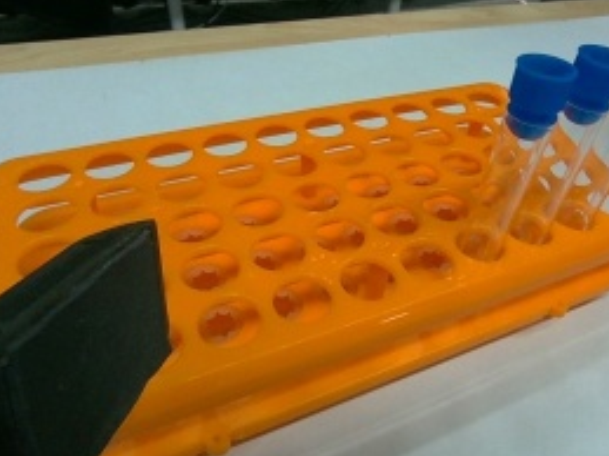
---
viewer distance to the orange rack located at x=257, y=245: 6.9 in
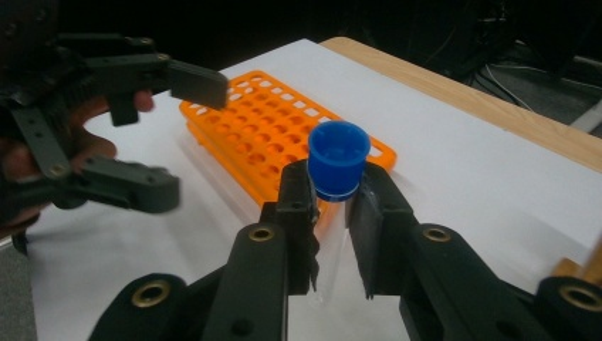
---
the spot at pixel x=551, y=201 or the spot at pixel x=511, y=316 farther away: the spot at pixel x=551, y=201
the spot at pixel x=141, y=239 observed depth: 11.7 in
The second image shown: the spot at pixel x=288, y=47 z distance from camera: 23.0 in
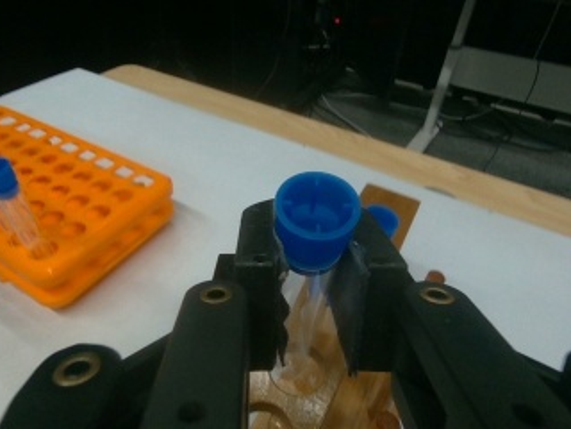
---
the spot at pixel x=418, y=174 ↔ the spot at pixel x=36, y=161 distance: 15.2 in
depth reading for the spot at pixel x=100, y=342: 9.8 in
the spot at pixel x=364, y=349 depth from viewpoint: 3.2 in
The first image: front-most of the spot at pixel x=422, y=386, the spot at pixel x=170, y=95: the spot at pixel x=422, y=386
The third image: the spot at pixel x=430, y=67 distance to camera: 79.0 in
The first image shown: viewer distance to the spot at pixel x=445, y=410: 7.1 in
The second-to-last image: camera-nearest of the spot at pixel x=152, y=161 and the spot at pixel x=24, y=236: the spot at pixel x=24, y=236
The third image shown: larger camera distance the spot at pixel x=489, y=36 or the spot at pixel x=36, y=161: the spot at pixel x=489, y=36
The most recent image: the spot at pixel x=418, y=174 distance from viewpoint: 17.8 in
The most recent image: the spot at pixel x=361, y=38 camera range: 73.1 in
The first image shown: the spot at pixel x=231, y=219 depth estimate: 7.3 in
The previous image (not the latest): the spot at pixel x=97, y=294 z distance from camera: 10.2 in
